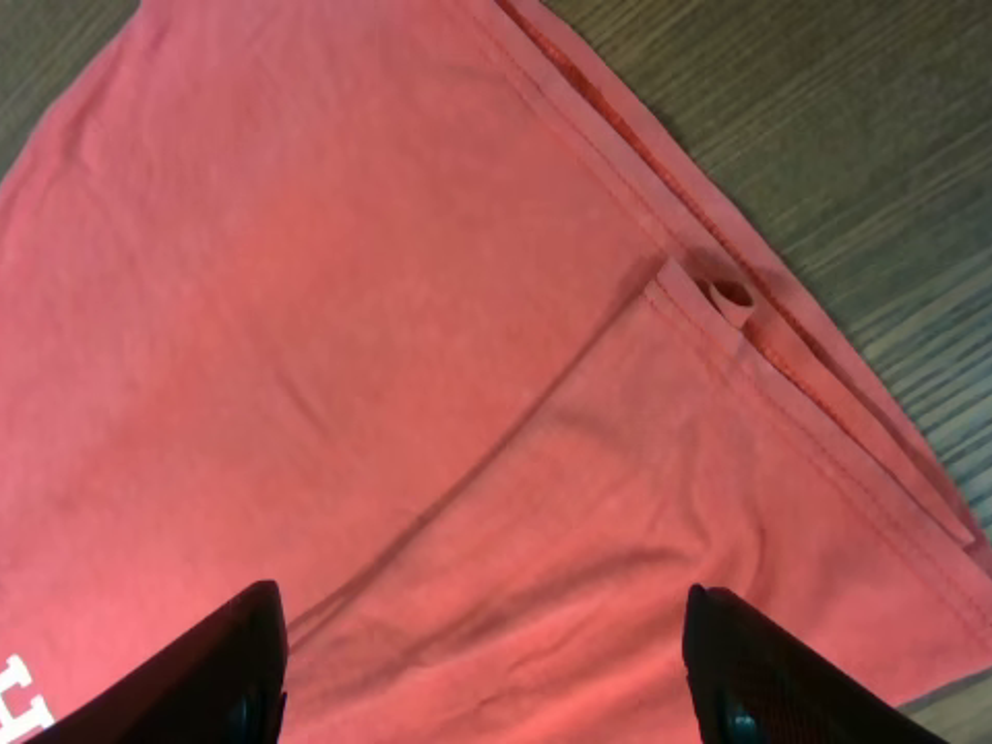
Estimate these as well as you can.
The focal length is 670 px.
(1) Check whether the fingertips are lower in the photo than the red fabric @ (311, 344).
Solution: Yes.
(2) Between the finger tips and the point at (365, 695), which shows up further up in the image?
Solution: The finger tips.
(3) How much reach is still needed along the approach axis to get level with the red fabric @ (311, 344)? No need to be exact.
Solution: Approximately 17 centimeters.
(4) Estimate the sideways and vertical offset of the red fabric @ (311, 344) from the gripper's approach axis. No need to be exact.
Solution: 8 centimeters left; 3 centimeters down.
